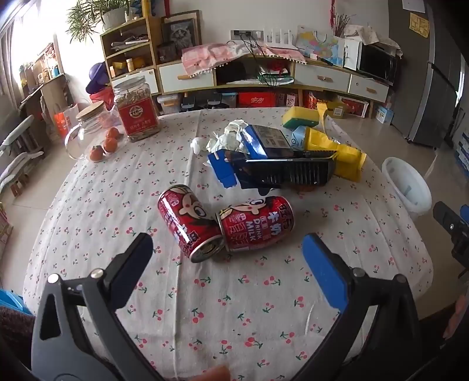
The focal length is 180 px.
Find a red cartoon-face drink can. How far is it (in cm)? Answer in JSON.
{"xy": [198, 234], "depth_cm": 17.2}
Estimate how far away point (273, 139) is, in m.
0.26
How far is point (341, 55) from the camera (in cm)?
93.7
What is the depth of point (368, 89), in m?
0.96
